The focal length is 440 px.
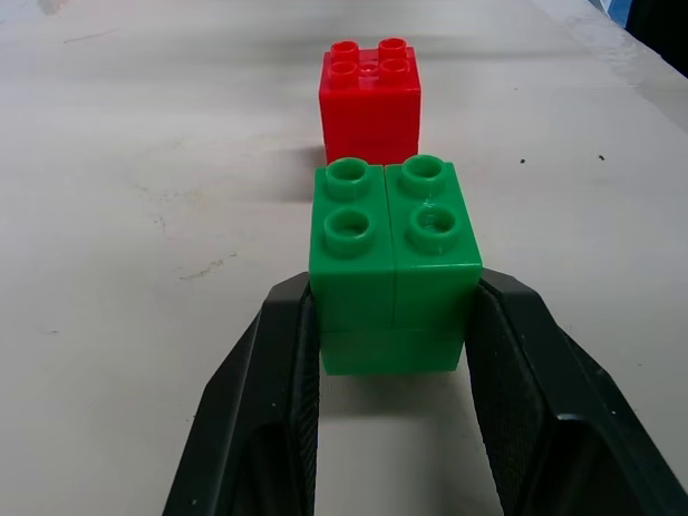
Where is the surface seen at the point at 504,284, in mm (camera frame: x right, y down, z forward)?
(31, 5, 85)

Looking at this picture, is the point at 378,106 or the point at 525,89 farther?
the point at 525,89

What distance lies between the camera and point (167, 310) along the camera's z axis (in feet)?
0.41

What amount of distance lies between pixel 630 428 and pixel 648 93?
184 millimetres

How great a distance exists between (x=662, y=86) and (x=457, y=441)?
0.627 feet

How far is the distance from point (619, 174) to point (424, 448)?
12.0 cm

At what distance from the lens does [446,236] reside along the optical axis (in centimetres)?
8.1

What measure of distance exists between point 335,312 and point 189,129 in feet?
0.43

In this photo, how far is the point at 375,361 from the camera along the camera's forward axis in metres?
0.10

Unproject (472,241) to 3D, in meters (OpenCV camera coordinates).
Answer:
(0.025, -0.003, 0.084)

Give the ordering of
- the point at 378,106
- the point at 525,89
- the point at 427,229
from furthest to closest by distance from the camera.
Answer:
the point at 525,89 → the point at 378,106 → the point at 427,229

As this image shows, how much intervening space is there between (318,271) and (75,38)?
0.874ft

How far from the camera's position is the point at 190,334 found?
0.382 ft

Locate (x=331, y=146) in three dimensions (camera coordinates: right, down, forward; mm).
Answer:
(-4, -36, 142)

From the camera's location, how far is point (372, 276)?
0.270 feet

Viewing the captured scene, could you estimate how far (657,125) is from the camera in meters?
0.17

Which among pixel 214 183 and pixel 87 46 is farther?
pixel 87 46

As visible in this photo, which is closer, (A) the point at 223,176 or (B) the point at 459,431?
(B) the point at 459,431

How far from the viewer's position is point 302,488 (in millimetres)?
70

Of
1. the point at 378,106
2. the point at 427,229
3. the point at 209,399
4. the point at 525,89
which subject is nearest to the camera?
the point at 209,399

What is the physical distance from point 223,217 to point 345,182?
0.221 ft

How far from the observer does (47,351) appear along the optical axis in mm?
117

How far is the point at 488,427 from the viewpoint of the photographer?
8.7cm
